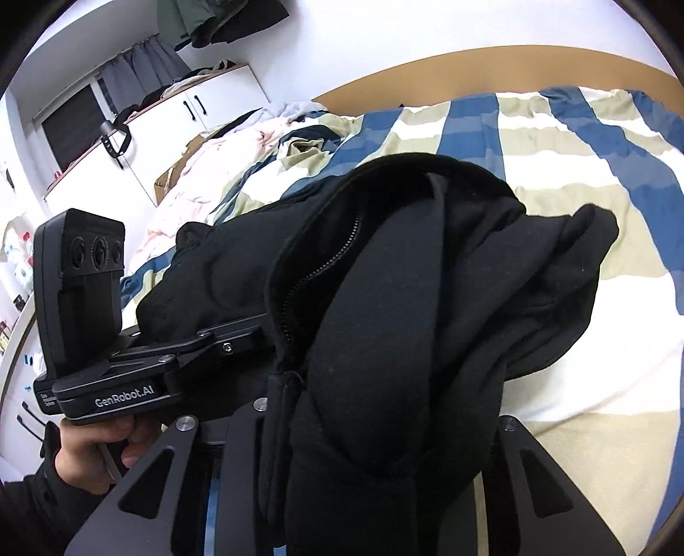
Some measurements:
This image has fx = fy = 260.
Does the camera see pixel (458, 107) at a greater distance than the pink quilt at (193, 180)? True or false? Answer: false
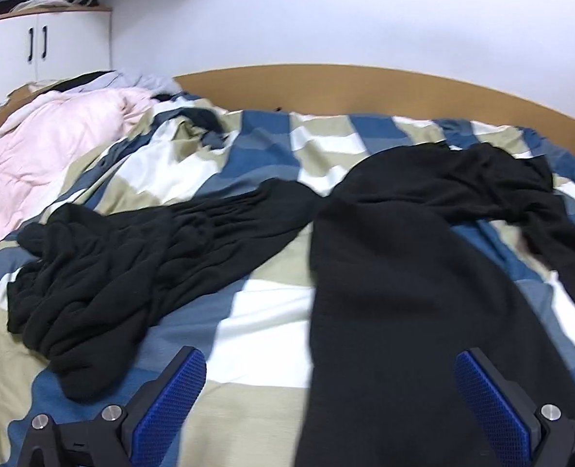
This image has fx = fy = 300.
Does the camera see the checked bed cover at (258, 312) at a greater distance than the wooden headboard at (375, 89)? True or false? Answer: false
